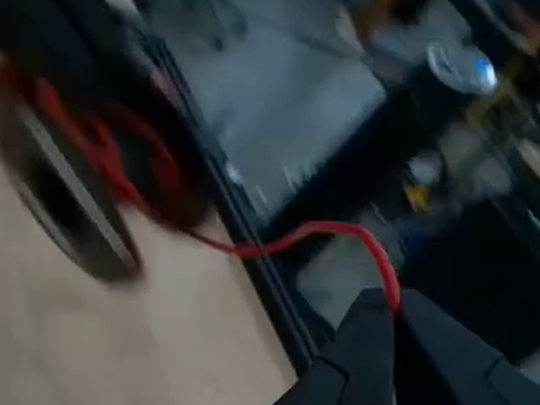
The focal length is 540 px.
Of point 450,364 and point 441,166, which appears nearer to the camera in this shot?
point 450,364

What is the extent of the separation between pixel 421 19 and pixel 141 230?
4.285 m

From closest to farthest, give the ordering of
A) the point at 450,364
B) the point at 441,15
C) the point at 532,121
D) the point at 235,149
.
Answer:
1. the point at 450,364
2. the point at 235,149
3. the point at 532,121
4. the point at 441,15

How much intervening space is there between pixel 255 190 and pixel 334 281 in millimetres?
480

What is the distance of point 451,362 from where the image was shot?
0.067 m

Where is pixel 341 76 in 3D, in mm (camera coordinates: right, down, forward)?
(504, -870, 3717)

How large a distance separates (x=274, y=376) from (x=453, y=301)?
1.773 m

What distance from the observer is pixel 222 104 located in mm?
2468

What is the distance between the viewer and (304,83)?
3230 millimetres

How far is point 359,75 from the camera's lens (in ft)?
13.051

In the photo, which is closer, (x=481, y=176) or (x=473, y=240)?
(x=473, y=240)

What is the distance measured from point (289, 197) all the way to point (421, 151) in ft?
1.005

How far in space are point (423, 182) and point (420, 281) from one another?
59.3 centimetres

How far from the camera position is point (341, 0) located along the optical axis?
172.31 inches

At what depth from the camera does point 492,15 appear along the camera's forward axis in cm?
250.5

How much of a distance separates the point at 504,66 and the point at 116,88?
254.5 cm

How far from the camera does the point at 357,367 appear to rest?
0.222 ft

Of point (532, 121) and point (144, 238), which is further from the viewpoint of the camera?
point (532, 121)

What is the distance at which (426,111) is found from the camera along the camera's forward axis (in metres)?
0.929

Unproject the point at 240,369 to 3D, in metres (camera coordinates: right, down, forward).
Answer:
(-0.024, 0.144, 0.465)

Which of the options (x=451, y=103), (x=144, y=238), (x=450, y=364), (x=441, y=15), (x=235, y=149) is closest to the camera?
(x=450, y=364)

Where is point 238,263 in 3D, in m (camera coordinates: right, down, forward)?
(-0.030, 0.063, 0.556)

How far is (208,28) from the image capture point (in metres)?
2.915
